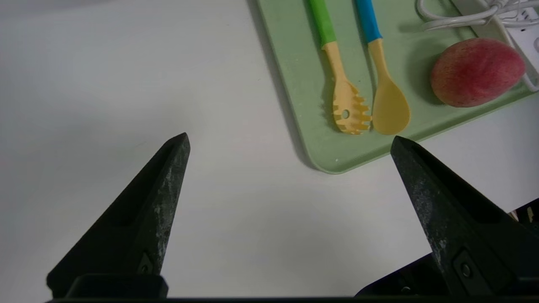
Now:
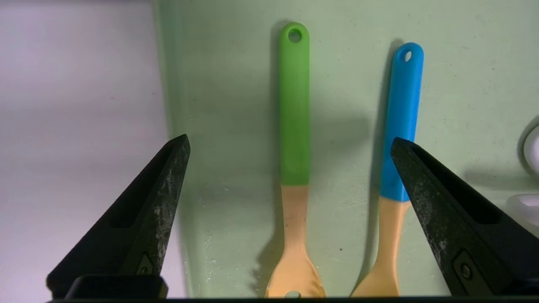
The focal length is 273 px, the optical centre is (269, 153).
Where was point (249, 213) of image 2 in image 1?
[310, 70]
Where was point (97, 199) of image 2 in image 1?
[228, 83]
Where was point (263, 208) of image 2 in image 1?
[316, 65]
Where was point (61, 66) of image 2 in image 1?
[197, 12]
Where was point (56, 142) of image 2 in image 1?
[200, 55]
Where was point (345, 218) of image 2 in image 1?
[356, 61]
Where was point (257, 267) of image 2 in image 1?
[322, 102]
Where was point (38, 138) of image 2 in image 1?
[190, 55]
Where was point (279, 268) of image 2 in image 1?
[336, 90]
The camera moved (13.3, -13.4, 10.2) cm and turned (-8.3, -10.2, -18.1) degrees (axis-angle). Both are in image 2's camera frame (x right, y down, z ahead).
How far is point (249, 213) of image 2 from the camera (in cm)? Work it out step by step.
In image 1: (310, 70)
Lens distortion: small
Without the rotation = (310, 70) rotated by (8.3, 10.2, 18.1) degrees = (398, 46)
Disparity in y = 46 − 213 = -167 px
Pixels from centre = 46 − 153 = -107 px
Depth = (focal length × move down − pixels from centre × move ahead) ÷ disparity = (273 × (-13.4) − (-107) × 10.2) ÷ (-167) = (-3658.2 − (-1091.4)) ÷ (-167) = -2566.8 ÷ (-167) = 15.4 cm
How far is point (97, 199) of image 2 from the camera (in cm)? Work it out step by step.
In image 1: (228, 83)
Lens distortion: small
Without the rotation = (228, 83) rotated by (8.3, 10.2, 18.1) degrees = (307, 38)
Disparity in x = 307 − 97 = 210 px
Pixels from centre = 307 − 269 = 38 px
Depth = (focal length × move right − pixels from centre × move ahead) ÷ disparity = (273 × 13.3 − 38 × 10.2) ÷ 210 = (3630.9 − 387.6) ÷ 210 = 3243.3 ÷ 210 = 15.4 cm
